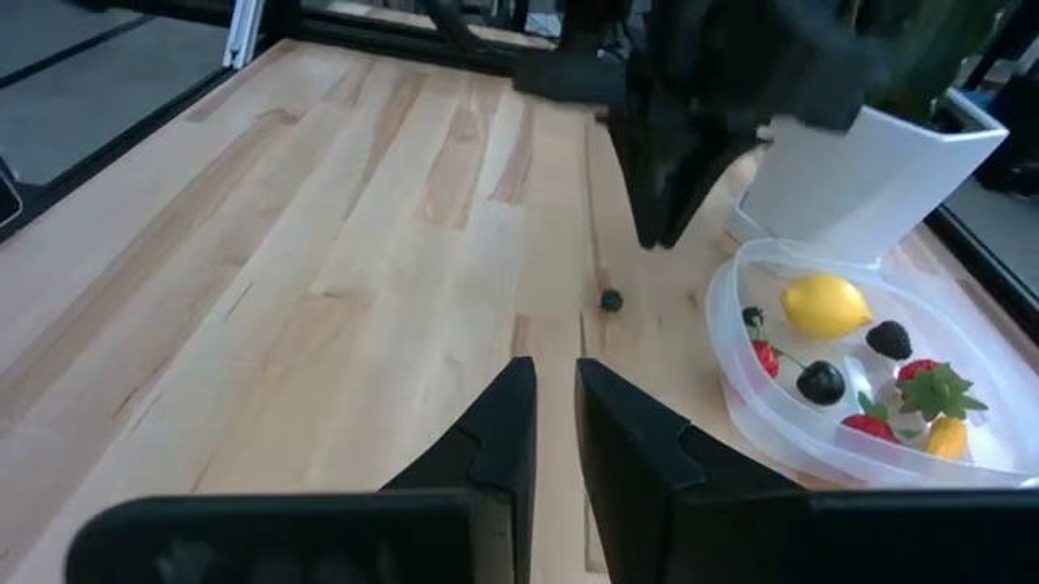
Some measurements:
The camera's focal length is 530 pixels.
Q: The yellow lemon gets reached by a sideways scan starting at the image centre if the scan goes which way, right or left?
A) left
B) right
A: B)
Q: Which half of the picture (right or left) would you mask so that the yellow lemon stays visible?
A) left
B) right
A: A)
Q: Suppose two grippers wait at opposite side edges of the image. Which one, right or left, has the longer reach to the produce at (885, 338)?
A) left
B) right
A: A)
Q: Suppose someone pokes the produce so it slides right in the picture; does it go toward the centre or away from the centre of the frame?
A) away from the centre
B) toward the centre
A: A)
